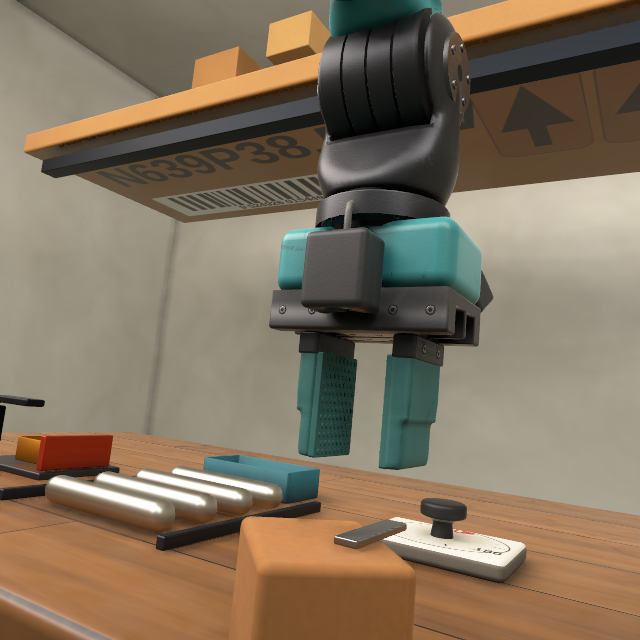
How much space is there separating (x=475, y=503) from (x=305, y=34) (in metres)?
1.646

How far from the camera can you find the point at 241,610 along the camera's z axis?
0.851 ft

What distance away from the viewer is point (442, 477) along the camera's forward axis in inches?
85.17

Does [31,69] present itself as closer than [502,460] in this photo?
No

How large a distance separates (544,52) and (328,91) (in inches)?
32.40

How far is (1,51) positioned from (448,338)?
8.985 ft

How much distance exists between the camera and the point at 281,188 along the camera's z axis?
1.806 metres

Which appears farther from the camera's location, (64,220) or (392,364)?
(64,220)

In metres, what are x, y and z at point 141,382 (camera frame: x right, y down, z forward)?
(-0.960, 0.336, 2.977)

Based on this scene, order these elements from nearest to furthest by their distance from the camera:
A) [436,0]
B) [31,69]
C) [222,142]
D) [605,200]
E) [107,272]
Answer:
[436,0] → [222,142] → [605,200] → [31,69] → [107,272]

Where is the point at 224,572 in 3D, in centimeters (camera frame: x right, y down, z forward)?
(-7.3, 19.3, 42.3)

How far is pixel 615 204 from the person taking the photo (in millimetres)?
2011

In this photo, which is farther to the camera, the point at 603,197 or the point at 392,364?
the point at 603,197

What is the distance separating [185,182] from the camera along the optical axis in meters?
1.833

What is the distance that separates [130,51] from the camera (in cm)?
266.9

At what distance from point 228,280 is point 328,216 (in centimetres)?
267.5

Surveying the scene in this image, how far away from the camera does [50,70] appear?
8.249 feet

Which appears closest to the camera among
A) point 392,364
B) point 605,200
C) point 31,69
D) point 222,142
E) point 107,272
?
point 392,364

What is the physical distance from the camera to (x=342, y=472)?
1.071 metres

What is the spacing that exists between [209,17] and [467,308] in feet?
8.299

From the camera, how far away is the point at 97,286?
2736mm

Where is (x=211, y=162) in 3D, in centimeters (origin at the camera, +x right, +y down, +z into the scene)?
(-32.3, -46.9, 165.0)

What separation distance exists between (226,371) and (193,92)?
1673 millimetres
